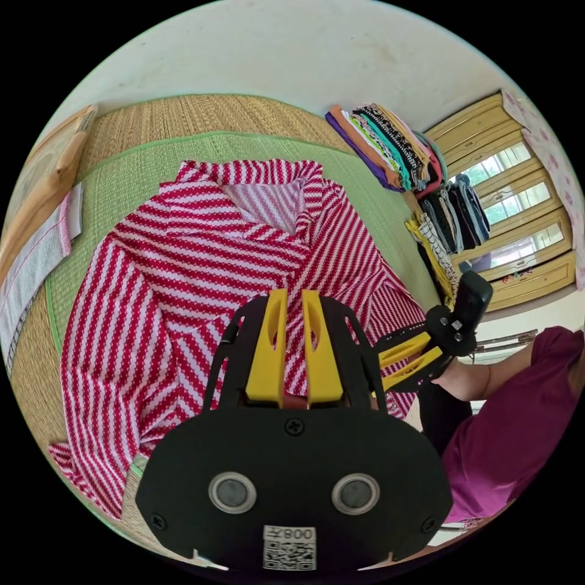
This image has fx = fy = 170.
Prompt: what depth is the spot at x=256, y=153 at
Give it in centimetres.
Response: Approximately 35.7 centimetres.

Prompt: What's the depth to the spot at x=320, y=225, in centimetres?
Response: Approximately 39.8 centimetres.

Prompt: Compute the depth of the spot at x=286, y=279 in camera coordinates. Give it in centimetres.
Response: Approximately 31.1 centimetres.

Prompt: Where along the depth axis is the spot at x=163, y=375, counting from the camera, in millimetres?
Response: Approximately 183 millimetres.

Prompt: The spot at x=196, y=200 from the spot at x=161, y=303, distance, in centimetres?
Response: Approximately 17.2 centimetres.

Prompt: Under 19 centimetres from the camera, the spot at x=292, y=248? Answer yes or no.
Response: No.

